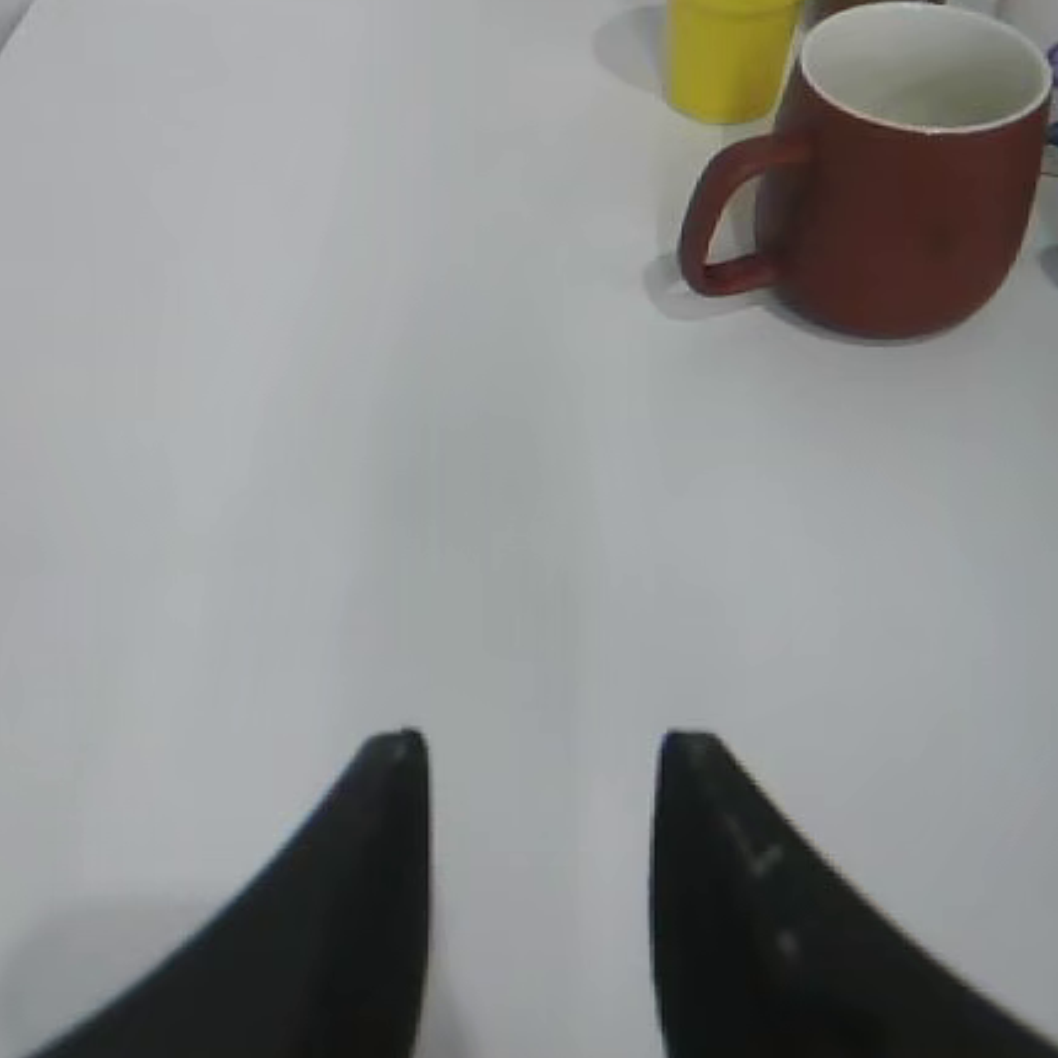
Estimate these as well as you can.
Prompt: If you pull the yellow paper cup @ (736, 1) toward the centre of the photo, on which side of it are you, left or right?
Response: left

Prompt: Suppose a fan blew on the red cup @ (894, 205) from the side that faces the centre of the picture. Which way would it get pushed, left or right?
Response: right

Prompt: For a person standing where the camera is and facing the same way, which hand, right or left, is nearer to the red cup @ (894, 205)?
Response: right

